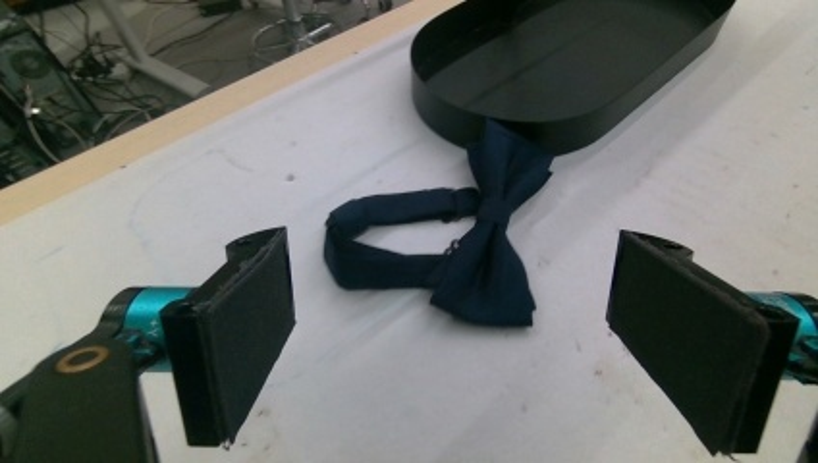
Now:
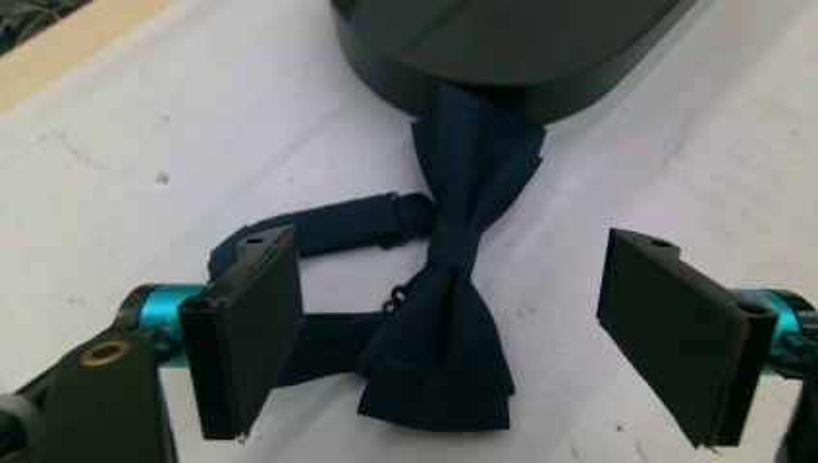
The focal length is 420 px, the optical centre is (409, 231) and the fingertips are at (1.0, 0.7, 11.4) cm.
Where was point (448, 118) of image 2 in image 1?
[491, 140]
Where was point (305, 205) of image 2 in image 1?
[391, 192]
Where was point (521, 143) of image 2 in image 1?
[538, 160]
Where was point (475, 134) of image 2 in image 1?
[509, 150]
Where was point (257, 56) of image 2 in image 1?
[357, 111]
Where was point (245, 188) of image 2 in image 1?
[348, 184]
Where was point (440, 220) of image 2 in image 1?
[484, 199]
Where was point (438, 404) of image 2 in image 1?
[482, 308]
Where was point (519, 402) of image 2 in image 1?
[539, 314]
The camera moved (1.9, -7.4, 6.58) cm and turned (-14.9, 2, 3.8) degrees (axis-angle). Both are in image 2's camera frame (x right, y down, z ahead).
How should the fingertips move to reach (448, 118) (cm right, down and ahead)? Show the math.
In image 1: (491, 140)
Lens distortion: small
With the camera's turn undone = (491, 140) rotated by (14.9, -2, -3.8) degrees = (473, 11)
Parallax in y = 11 - 118 = -107 px
Pixels from centre = 11 - 231 = -220 px
Depth = (focal length * move down - pixels from centre * move ahead) / parallax = (420 * (-7.4) - (-220) * 6.58) / (-107) = (-3108 - (-1447.6)) / (-107) = -1660.4 / (-107) = 15.5 cm
Right of the camera = (x - centre x) * depth / focal length = (448 - 409) * 15.5 / 420 = 1.4 cm
Down from the camera = (y - centre y) * depth / focal length = (118 - 231) * 15.5 / 420 = -4.2 cm
Offset = (right, down, depth) - fingertips = (1.4, -4.2, 15.5) - (1.0, 0.7, 11.4) = (0.4, -4.9, 4.1) cm
Between the fingers? no
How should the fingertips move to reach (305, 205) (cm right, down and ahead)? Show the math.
In image 1: (391, 192)
Lens distortion: small
With the camera's turn undone = (391, 192) rotated by (14.9, -2, -3.8) degrees = (368, 78)
Parallax in y = 78 - 205 = -127 px
Pixels from centre = 78 - 231 = -153 px
Depth = (focal length * move down - pixels from centre * move ahead) / parallax = (420 * (-7.4) - (-153) * 6.58) / (-127) = (-3108 - (-1006.74)) / (-127) = -2101.26 / (-127) = 16.5 cm
Right of the camera = (x - centre x) * depth / focal length = (305 - 409) * 16.5 / 420 = -4.1 cm
Down from the camera = (y - centre y) * depth / focal length = (205 - 231) * 16.5 / 420 = -1.0 cm
Offset = (right, down, depth) - fingertips = (-4.1, -1.0, 16.5) - (1.0, 0.7, 11.4) = (-5.1, -1.7, 5.1) cm
Between the fingers? no
